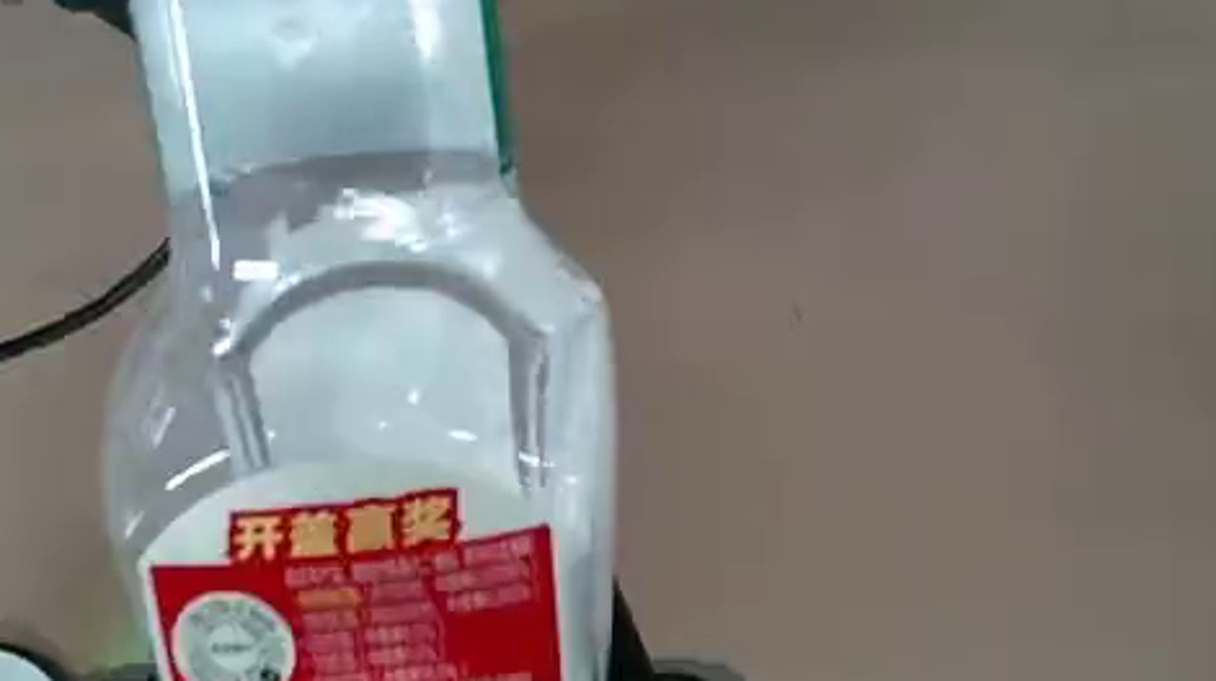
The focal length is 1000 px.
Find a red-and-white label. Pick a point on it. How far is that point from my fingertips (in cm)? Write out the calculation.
Where the fingertips would meet: at (426, 594), depth ~ 15.6 cm
Red-and-white label: at (365, 653), depth ~ 10.2 cm
Ahead = object depth - fingertip depth = 10.2 - 15.6 = -5.4 cm
Right of the fingertips ~ -0.3 cm
Down from the fingertips ~ -1.3 cm
Straight-line distance = sqrt(ahead**2 + right**2 + down**2) = sqrt((-5.4)**2 + (-0.3)**2 + (-1.3)**2) = 5.6 cm
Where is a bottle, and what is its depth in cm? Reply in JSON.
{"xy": [360, 426], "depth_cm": 10.1}
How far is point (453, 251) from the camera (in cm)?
10.6
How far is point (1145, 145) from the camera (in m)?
0.46
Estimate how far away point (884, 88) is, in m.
0.49
